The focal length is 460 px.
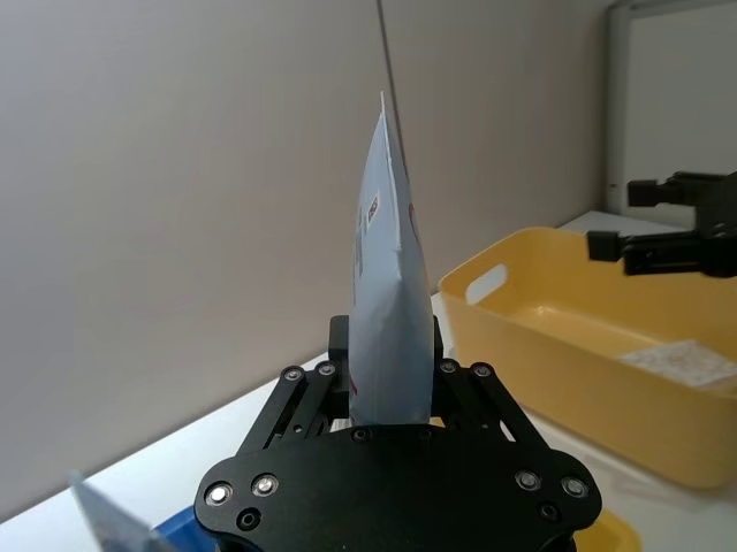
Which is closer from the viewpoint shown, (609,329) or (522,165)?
(609,329)

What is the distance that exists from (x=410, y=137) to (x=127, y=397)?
0.480 m

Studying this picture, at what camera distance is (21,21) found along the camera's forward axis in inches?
13.83

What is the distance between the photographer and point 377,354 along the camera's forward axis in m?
0.121

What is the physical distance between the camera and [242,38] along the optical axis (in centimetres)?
45.7

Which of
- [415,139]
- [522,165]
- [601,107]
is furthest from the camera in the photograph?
[601,107]

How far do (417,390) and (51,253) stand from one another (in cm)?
41.2

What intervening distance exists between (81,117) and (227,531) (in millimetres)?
416

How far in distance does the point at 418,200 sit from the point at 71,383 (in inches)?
19.09

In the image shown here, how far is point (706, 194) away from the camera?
0.267 metres

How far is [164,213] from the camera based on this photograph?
45.8cm

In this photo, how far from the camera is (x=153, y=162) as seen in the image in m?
0.439

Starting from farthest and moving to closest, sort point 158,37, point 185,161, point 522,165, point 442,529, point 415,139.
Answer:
point 522,165 → point 415,139 → point 185,161 → point 158,37 → point 442,529

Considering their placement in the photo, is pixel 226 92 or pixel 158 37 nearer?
pixel 158 37

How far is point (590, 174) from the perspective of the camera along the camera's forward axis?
940 millimetres

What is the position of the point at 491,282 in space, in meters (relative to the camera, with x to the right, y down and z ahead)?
(0.201, 0.008, 0.739)

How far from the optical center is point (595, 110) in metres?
0.871

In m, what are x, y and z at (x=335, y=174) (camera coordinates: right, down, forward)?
(-0.041, -0.131, 0.578)

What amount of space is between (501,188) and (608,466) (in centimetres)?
49.0

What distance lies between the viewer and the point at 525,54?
70.3 cm

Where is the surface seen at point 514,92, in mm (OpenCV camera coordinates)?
(231, -292, 711)

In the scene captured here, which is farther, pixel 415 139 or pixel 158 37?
pixel 415 139

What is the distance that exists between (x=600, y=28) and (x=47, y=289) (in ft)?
3.056
